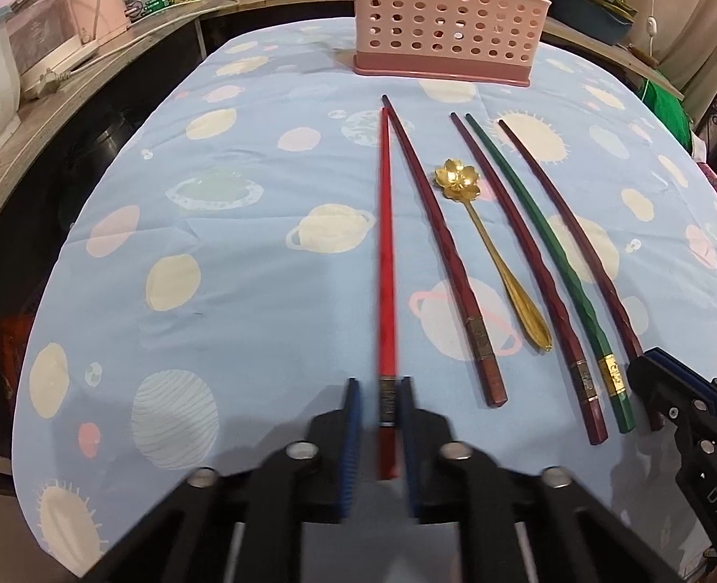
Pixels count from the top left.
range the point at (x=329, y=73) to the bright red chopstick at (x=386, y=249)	0.224 m.
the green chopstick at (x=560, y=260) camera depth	0.153 m.
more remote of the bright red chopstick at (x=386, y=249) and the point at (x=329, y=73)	The point at (x=329, y=73).
